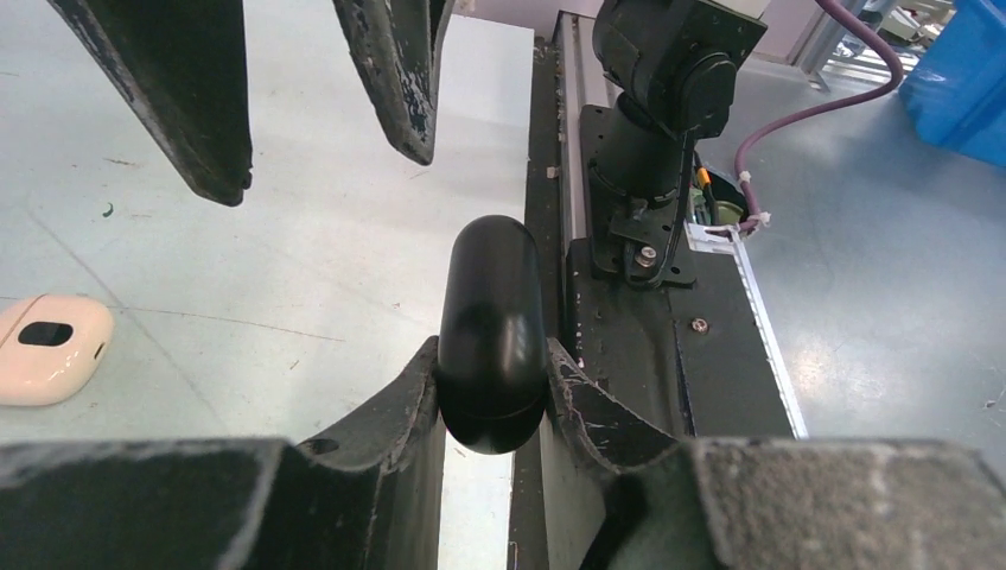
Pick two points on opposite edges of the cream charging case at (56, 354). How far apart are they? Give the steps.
Real size ≈ 4.9 cm
Edge pixels: (56, 296), (56, 401)
Size in the image = 401 − 296 = 105 px
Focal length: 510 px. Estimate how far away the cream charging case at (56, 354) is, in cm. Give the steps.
Distance from the camera = focal length × real size / size in the image = 510 × 4.9 / 105 = 23.8 cm
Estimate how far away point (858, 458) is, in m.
0.034
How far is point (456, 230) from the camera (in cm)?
33.9
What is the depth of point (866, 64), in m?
0.650
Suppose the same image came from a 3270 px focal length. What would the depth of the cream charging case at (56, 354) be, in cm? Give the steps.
Distance from the camera = focal length × real size / size in the image = 3270 × 4.9 / 105 = 152.6 cm
